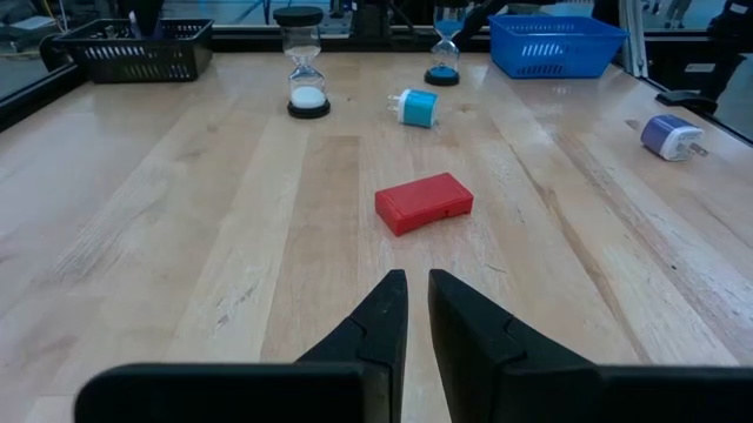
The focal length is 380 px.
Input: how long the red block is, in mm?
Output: 64mm
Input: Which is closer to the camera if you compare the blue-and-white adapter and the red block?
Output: the red block
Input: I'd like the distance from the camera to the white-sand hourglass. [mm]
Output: 384mm
